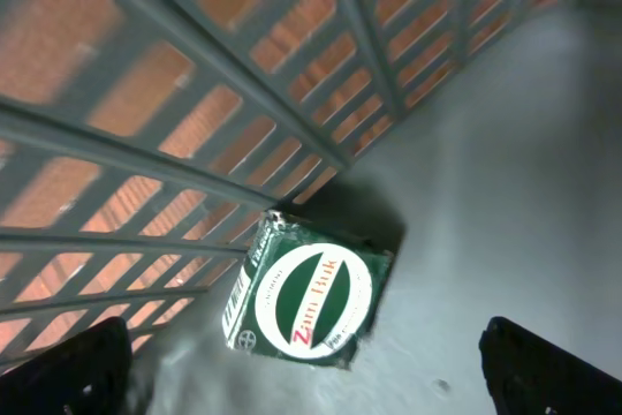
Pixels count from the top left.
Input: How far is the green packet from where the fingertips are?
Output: 7.6 centimetres
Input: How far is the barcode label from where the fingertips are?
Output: 8.0 centimetres
